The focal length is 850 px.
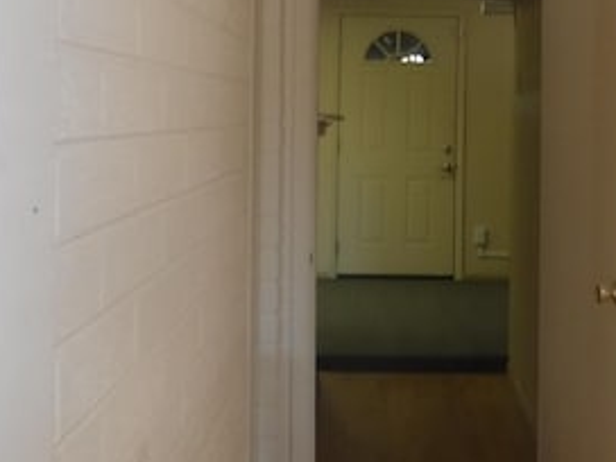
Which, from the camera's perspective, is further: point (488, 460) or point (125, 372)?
point (488, 460)

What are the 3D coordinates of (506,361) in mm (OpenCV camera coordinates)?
(1109, 714, 4757)

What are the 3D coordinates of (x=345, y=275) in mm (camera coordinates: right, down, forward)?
(325, 345, 7111)

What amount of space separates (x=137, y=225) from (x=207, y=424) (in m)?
0.62

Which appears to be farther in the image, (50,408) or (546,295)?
(546,295)

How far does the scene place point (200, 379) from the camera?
1567mm

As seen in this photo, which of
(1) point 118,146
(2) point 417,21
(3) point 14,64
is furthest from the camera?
(2) point 417,21

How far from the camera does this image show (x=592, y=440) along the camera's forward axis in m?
2.40

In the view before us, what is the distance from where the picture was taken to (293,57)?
274 centimetres

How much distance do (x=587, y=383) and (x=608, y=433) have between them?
0.17m

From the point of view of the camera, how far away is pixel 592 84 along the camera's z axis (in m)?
2.30

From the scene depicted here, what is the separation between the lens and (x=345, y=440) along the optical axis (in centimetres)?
369

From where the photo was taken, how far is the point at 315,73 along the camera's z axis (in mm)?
2791

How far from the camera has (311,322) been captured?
2861mm

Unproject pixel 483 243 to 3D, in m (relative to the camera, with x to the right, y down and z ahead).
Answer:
(1.44, 0.10, 6.90)

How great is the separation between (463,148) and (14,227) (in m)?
6.28

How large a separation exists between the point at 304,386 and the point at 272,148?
30.5 inches

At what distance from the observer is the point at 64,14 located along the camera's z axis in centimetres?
84

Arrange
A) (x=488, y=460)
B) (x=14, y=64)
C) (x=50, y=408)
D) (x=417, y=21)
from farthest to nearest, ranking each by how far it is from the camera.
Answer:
1. (x=417, y=21)
2. (x=488, y=460)
3. (x=50, y=408)
4. (x=14, y=64)

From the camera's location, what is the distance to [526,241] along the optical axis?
13.1ft

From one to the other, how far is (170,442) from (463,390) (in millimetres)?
3175

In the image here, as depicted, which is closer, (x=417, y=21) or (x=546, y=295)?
(x=546, y=295)

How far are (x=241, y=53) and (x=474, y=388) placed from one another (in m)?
2.92
